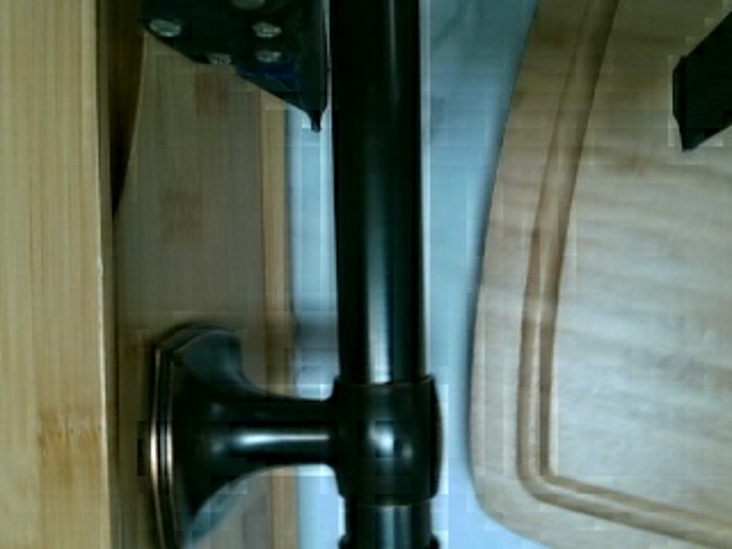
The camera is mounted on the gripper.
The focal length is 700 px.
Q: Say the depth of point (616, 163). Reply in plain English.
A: Somewhere near 22.5 cm.
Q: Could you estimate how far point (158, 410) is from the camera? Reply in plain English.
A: 15.4 cm from the camera.
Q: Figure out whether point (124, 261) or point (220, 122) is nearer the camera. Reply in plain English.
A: Point (124, 261) sits closer.
